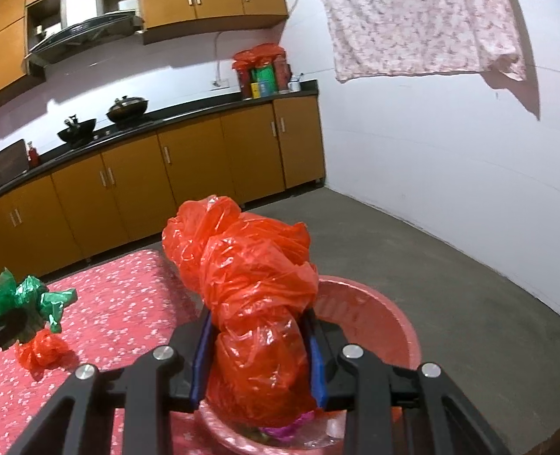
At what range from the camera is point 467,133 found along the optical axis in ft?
2.997

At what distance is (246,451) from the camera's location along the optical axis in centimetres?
17.2

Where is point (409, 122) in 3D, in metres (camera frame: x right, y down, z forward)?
(0.675, -0.544, 1.196)

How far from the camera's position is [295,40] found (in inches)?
68.07

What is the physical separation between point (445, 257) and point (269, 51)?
1.942 metres

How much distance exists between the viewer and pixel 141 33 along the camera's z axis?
4.797 feet

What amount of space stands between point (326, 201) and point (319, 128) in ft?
1.826

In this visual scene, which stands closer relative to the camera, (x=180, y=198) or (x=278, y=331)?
(x=278, y=331)

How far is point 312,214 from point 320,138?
2.061 ft

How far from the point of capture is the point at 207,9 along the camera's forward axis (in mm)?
1381

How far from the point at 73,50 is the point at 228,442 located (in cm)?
236.3

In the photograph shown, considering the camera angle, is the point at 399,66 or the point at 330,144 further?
the point at 330,144

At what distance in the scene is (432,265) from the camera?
1.094 metres

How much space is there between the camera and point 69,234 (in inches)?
52.99

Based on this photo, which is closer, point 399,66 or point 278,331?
point 278,331

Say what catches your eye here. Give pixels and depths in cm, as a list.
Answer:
- bulging orange-red plastic bag [247, 284]: 9.3 cm
- red basin [382, 310]: 32.5 cm

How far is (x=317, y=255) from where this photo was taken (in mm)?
1320

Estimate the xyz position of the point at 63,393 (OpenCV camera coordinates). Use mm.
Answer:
(-57, 45, 43)
